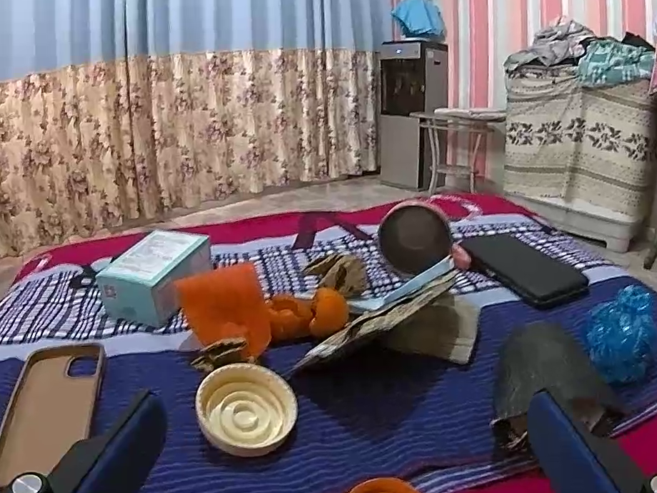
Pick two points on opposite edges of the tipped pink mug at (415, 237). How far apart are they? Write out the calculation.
Physical span ≈ 7.7 cm
Edge pixels: (378, 242), (451, 233)
Span in the image = √((451 - 378)² + (242 - 233)²) = 74 px
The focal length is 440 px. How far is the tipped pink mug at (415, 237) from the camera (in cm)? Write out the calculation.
Depth = focal length × physical span / span in the image = 440 × 7.7 / 74 = 45.8 cm
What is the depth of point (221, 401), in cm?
24.9
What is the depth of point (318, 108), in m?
2.776
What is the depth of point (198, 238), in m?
0.417
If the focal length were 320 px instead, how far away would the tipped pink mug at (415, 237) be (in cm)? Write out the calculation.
Depth = focal length × physical span / span in the image = 320 × 7.7 / 74 = 33.3 cm
